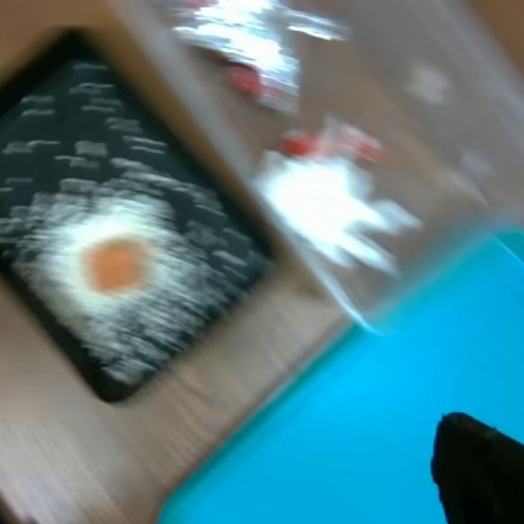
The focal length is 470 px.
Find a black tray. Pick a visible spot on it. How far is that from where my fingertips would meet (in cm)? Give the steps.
Where the fingertips would meet: at (206, 430), depth: about 9.5 cm
Black tray: at (66, 102), depth: about 41.6 cm
Ahead = object depth - fingertip depth = 41.6 - 9.5 = 32.1 cm
Right of the fingertips: about -12.7 cm
Down from the fingertips: about -17.5 cm
Distance = sqrt(ahead^2 + right^2 + down^2) = sqrt(32.1^2 + (-12.7)^2 + (-17.5)^2) = 38.7 cm
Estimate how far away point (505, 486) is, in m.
0.074
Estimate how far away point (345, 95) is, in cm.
41.6
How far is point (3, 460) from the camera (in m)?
0.403
